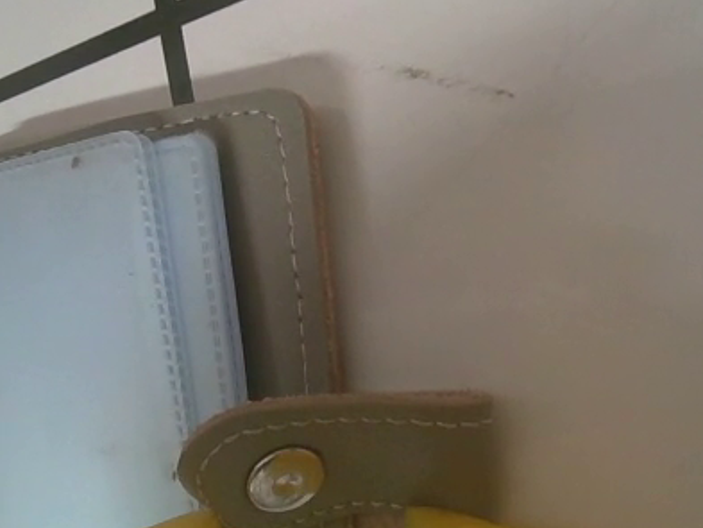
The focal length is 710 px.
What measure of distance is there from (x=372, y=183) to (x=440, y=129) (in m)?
0.01

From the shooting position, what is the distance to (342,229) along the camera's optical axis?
96 mm

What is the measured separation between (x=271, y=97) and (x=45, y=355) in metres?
0.05

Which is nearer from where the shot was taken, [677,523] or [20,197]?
[677,523]

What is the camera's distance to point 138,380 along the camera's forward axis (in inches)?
3.76

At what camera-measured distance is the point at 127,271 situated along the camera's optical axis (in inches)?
3.74

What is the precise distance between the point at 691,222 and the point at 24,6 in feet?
0.35

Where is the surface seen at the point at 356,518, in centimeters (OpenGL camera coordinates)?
(0.1, -3.3, -9.2)

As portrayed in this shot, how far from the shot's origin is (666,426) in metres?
0.08

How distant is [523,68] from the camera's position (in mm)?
86

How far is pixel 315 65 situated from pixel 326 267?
0.03 m

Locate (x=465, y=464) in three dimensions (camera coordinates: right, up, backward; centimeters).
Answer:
(1.4, -2.5, -8.8)

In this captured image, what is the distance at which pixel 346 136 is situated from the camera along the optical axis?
95 millimetres

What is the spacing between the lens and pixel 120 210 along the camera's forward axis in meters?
0.10

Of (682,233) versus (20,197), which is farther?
(20,197)

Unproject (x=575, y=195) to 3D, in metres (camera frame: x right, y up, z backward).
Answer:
(0.026, 0.008, -0.085)

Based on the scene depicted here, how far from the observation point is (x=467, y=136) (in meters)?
0.09

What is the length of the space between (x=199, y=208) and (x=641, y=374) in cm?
5.7

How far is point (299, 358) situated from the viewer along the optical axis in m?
0.09
